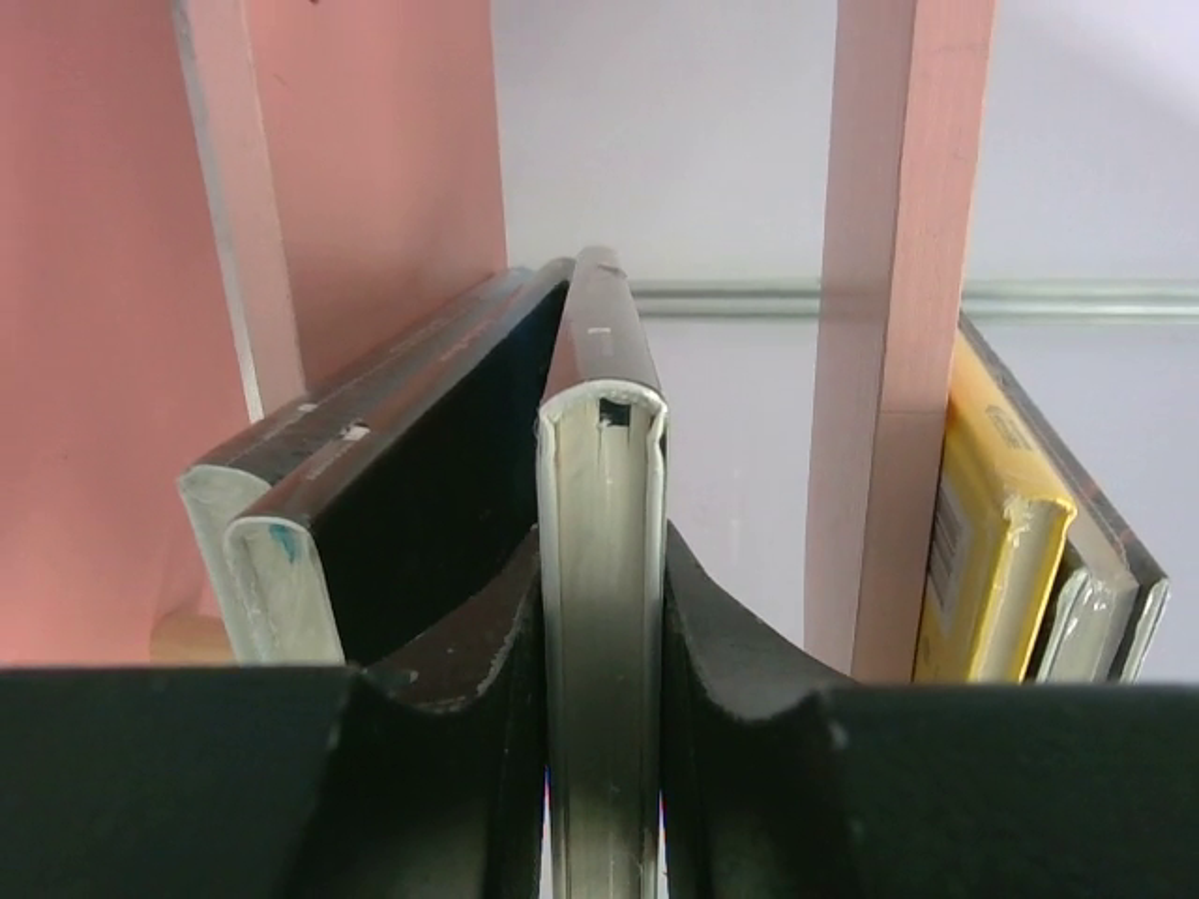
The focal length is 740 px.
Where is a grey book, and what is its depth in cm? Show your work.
Position in the image: (602, 422)
Endpoints: (542, 573), (662, 573)
Apparent size = 662 − 542 = 120 px
Physical size ≈ 1.6 cm
Distance = focal length × physical size / apparent size = 740 × 1.6 / 120 = 9.9 cm
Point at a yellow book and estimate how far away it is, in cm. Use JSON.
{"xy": [1005, 506], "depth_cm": 13.8}
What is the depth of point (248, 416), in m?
0.42
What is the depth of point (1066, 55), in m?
0.53
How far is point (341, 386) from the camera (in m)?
0.20
